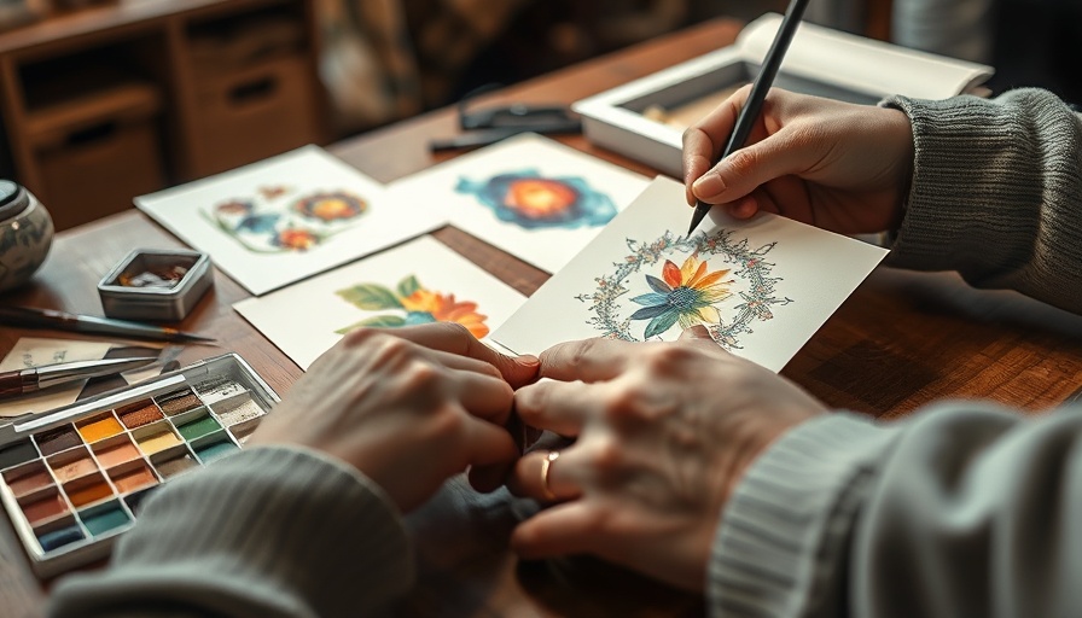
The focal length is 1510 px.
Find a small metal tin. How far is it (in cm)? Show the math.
Pixel: (156, 284)
Endpoints: (98, 295), (211, 272)
Size in the image = √((211 − 98)² + (295 − 272)²) = 115 px
Actual size ≈ 5.4 cm
Distance = focal length × actual size ÷ size in the image = 1510 × 5.4 ÷ 115 = 70.9 cm
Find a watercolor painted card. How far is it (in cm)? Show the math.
Pixel: (696, 283)
Endpoints: (493, 333), (884, 254)
Size in the image = √((884 − 493)² + (333 − 254)²) = 399 px
Actual size ≈ 17.6 cm
Distance = focal length × actual size ÷ size in the image = 1510 × 17.6 ÷ 399 = 66.6 cm
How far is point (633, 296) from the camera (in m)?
0.670
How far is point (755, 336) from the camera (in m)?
0.632
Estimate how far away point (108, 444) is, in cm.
60.3
